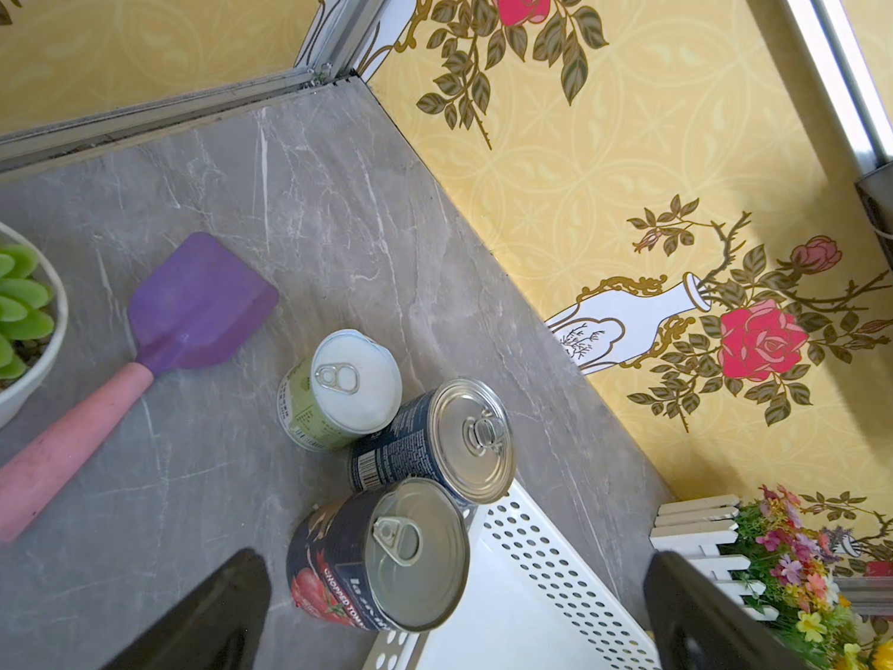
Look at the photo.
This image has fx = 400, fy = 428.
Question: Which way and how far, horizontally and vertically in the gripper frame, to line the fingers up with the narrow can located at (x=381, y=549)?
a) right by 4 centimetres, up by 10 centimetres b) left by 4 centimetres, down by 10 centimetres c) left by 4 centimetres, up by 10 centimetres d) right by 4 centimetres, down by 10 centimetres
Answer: b

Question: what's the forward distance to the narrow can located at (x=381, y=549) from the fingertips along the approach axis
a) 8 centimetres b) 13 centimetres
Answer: a

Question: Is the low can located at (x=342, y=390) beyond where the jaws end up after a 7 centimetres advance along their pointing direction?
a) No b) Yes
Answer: b

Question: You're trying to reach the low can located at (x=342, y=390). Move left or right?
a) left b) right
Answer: a

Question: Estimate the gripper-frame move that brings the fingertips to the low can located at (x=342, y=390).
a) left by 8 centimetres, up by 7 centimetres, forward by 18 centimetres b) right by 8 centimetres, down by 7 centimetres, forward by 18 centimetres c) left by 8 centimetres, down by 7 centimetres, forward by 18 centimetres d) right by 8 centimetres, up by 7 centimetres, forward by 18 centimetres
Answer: c

